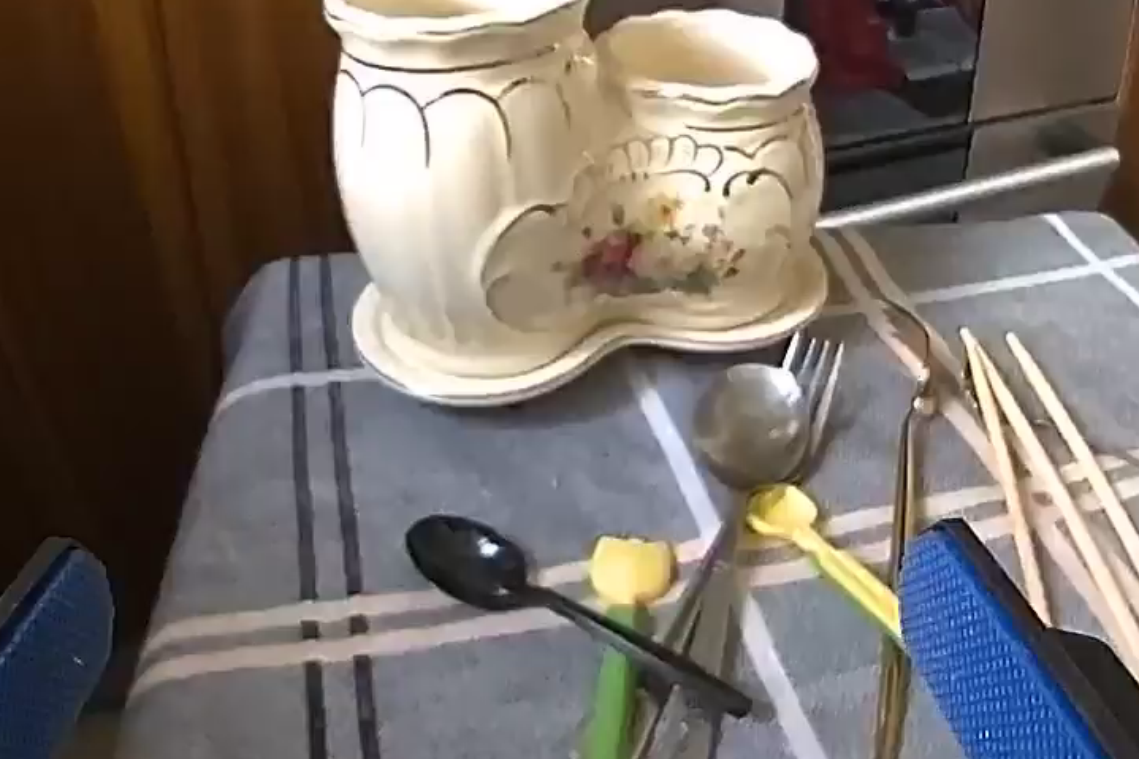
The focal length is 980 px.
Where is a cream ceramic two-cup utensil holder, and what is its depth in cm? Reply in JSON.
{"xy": [553, 198], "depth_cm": 30.0}
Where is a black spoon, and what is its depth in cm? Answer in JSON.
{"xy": [474, 563], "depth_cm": 28.6}
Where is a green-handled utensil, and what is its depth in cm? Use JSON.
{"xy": [615, 685], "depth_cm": 24.8}
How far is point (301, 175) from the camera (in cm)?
56.4
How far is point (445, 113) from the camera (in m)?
0.282
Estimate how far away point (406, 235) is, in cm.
30.5
